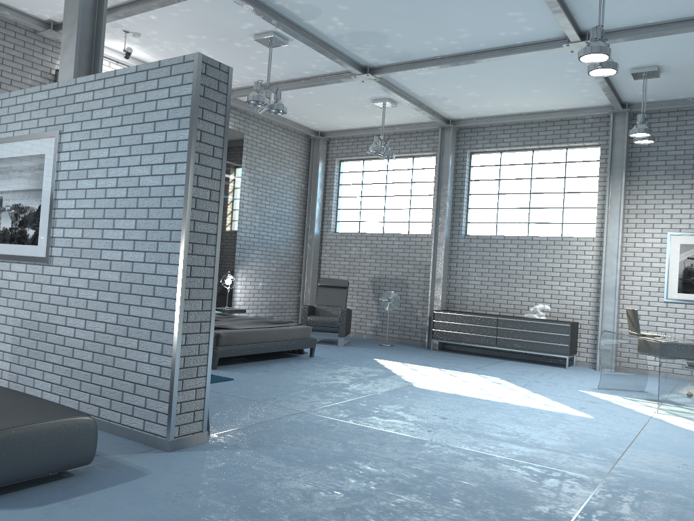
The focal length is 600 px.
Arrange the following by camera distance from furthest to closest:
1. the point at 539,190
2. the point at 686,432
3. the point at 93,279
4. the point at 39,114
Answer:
1. the point at 539,190
2. the point at 686,432
3. the point at 39,114
4. the point at 93,279

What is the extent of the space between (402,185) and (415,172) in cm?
36

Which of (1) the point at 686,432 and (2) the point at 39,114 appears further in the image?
(1) the point at 686,432

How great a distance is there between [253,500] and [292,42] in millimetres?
5914

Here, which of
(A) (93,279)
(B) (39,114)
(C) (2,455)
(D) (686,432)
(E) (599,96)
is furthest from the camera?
(E) (599,96)

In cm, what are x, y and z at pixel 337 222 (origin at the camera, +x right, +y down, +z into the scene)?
(-20, -78, 1218)

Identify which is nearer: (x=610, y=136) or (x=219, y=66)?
(x=219, y=66)

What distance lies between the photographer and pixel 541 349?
9.16 m

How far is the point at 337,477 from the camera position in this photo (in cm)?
346

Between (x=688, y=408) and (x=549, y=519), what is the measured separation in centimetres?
379

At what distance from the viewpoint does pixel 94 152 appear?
14.2 feet

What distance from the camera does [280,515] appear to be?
287cm

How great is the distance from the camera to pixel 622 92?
849 centimetres

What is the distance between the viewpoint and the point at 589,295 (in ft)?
30.6

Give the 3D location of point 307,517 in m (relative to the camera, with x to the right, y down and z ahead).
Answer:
(-0.19, 1.22, 2.87)

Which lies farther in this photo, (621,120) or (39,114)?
(621,120)

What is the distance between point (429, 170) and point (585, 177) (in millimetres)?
2786

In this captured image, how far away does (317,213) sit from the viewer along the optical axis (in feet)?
39.3

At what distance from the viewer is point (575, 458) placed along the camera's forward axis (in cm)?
417

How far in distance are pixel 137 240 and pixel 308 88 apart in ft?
19.3

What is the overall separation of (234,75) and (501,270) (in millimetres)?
5296

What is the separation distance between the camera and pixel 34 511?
8.93ft

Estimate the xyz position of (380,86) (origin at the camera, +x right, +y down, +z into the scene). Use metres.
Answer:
(0.48, -2.48, 8.56)
